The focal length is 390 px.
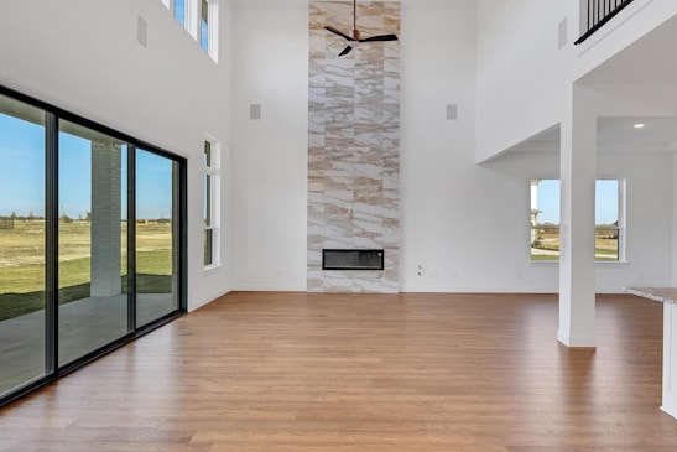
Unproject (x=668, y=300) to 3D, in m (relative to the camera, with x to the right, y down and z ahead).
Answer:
(2.14, 0.48, 2.43)

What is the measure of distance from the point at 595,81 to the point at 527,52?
4.83 ft

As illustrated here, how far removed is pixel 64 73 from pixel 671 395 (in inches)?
207

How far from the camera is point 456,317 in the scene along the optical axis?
5.61 meters

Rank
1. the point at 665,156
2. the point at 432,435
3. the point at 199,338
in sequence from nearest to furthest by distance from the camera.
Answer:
1. the point at 432,435
2. the point at 199,338
3. the point at 665,156

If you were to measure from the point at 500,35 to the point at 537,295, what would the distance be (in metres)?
4.73

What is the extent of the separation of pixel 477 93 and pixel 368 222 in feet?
11.0

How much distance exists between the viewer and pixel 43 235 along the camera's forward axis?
3.27 m

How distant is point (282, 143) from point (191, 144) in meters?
2.26

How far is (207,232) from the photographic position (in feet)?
23.3

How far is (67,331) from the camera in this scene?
3.60m

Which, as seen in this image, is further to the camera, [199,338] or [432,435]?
[199,338]

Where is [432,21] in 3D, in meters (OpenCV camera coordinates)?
(1.90, -4.11, 7.76)

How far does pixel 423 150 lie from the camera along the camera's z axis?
25.5ft

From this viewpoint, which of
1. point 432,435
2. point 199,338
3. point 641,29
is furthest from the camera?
point 199,338

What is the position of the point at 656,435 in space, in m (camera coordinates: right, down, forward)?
(2.02, 1.33, 2.39)

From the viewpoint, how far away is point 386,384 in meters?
3.23

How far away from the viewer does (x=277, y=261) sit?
309 inches

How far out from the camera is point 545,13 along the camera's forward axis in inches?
184

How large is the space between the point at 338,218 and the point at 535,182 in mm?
4008

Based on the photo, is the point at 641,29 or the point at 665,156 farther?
the point at 665,156

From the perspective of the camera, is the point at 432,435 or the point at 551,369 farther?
the point at 551,369

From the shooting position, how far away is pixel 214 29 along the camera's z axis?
7.01m
